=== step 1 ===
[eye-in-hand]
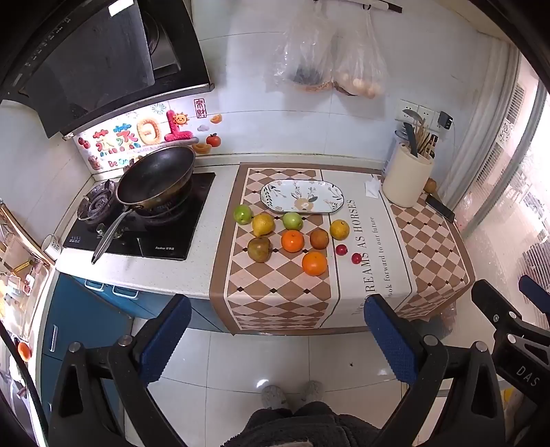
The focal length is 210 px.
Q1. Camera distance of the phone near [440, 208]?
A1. 678 millimeters

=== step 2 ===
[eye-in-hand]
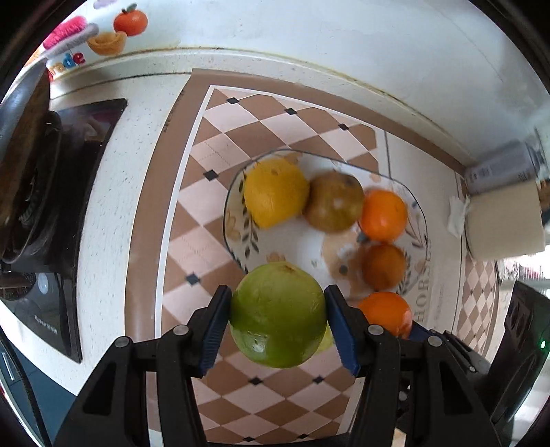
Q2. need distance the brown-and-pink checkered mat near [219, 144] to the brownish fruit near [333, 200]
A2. 154 millimeters

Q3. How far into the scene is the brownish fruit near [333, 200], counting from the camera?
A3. 184 millimeters

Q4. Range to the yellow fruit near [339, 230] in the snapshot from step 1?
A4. 571 millimeters

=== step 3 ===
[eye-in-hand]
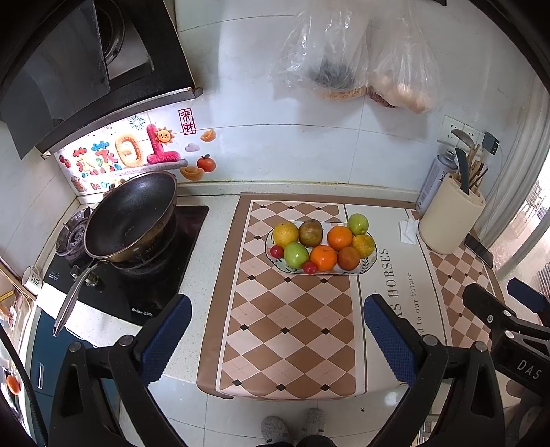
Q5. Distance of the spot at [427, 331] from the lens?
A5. 356 millimeters

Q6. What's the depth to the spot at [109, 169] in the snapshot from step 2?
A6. 202 millimeters

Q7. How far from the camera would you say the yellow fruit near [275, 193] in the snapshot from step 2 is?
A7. 174 millimeters

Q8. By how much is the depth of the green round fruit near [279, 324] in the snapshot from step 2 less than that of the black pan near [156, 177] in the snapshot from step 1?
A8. 596 millimeters

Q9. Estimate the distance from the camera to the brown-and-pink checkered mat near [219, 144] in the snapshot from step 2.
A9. 235 millimeters

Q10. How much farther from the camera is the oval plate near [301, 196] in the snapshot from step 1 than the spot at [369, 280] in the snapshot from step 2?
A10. 481 millimeters

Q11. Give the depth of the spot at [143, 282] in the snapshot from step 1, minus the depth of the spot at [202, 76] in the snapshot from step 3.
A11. 124 millimeters

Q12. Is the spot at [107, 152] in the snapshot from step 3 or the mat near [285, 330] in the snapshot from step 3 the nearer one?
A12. the mat near [285, 330] in the snapshot from step 3

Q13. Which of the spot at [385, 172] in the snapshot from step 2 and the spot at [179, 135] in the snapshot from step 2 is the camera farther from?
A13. the spot at [385, 172] in the snapshot from step 2

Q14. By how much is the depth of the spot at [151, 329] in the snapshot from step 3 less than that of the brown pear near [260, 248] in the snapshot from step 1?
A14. 448 millimeters

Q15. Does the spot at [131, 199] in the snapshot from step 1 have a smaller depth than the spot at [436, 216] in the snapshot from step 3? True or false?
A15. false

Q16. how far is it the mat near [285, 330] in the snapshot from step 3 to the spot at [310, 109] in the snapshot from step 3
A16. 512 millimeters

